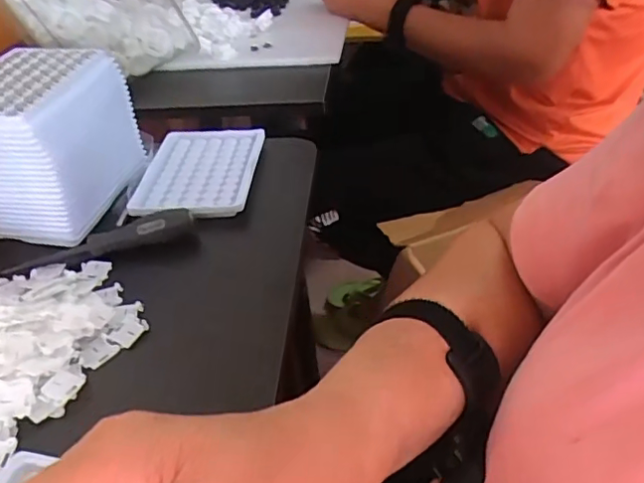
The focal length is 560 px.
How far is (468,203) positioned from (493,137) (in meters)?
0.120

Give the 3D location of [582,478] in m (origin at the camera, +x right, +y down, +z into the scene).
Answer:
(0.091, 0.083, 0.193)

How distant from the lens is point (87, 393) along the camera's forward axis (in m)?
0.338

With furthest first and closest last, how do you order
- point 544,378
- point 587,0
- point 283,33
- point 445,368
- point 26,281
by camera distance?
point 283,33 > point 587,0 > point 26,281 > point 445,368 > point 544,378

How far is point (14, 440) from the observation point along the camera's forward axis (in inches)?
12.13

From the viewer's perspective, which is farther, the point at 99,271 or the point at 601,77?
the point at 601,77

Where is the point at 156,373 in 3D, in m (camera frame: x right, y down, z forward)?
(-0.107, 0.085, 0.362)

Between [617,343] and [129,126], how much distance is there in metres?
0.440

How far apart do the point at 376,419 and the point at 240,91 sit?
54.5cm

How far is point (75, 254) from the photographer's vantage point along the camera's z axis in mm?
428

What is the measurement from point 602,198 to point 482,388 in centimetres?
10.8

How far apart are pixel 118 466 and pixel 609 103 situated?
855 mm

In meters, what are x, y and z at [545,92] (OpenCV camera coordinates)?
(0.308, -0.205, 0.760)

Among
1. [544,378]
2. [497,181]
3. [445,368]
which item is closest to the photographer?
[544,378]

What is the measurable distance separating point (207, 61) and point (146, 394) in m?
0.478

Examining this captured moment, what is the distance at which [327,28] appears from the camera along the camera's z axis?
78.1cm

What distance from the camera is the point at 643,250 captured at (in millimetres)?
215

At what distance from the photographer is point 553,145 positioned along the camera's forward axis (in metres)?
0.828

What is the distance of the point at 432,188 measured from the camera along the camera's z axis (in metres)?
0.870

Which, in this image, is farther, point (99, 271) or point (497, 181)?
point (497, 181)

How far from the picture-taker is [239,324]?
389 millimetres

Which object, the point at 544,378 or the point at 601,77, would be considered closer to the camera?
the point at 544,378

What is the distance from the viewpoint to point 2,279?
41.7 cm
